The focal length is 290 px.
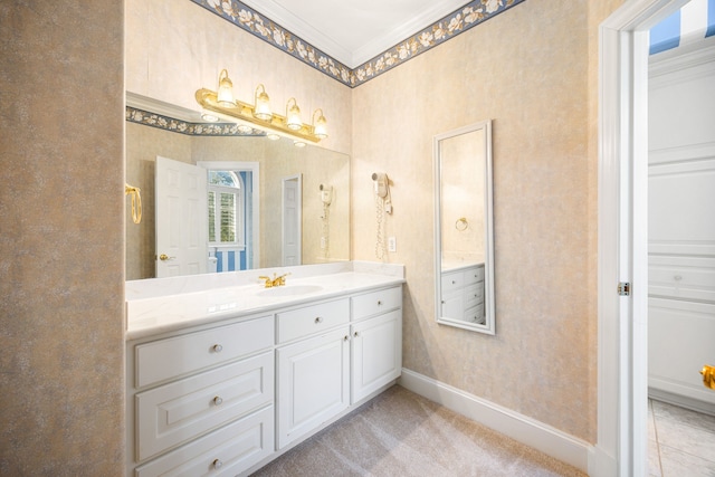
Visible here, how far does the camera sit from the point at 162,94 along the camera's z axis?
1558 mm

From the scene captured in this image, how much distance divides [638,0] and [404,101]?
1.32 metres

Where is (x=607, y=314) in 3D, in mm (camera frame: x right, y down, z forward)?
(1113, 339, 1289)

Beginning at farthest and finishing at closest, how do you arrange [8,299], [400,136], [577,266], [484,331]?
[400,136]
[484,331]
[577,266]
[8,299]

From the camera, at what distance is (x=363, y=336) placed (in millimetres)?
1924

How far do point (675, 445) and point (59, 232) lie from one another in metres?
2.97

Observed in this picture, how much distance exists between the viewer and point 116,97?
836 mm

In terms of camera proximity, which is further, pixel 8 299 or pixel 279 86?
pixel 279 86

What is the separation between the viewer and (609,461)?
4.25 ft

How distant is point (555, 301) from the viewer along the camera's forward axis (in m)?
1.54

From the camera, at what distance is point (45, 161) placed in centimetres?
73

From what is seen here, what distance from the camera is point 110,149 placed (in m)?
0.82

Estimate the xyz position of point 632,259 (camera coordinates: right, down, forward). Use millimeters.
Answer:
(1172, 90, 1231)

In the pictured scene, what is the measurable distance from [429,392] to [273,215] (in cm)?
171

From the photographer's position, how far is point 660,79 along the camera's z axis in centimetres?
199

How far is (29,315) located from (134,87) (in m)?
1.25

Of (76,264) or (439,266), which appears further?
(439,266)

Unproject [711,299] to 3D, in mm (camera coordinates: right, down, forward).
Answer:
(2238, 389, 1831)

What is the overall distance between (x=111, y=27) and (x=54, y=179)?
462 mm

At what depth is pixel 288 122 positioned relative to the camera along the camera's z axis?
2055 millimetres

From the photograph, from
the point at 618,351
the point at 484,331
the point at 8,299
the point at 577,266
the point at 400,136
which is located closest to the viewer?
the point at 8,299

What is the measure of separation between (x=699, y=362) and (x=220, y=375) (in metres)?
2.86

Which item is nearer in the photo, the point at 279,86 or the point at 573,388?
the point at 573,388
